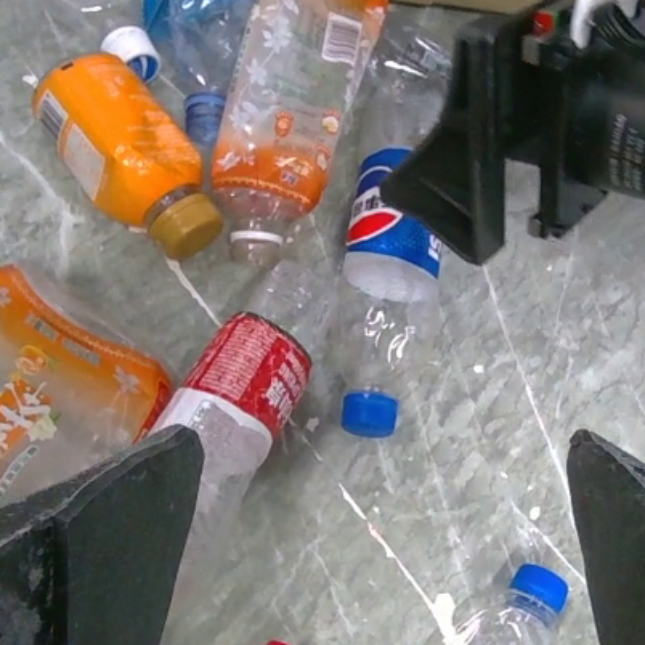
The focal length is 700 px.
**Question:** To drag the orange-labelled bottle at pixel [125, 151] toward the centre of the photo, which way should it be pulled, left or right?
**Answer:** right

**Question:** To push the orange-labelled bottle at pixel [125, 151] off the farther of the photo's left and right edges, which side of it do I poke, left or right?
**Answer:** left

**Question:** If you slide a sheet of paper up over the printed photo from its bottom edge, which of the blue cap at pixel [368, 408] or the orange-labelled bottle at pixel [125, 151] gets hidden first?
**Answer:** the blue cap

**Question:** Sorting by position in the frame with the highest in the image listed first, which of the blue cap at pixel [368, 408] or the orange-labelled bottle at pixel [125, 151] comes first?
**Answer:** the orange-labelled bottle

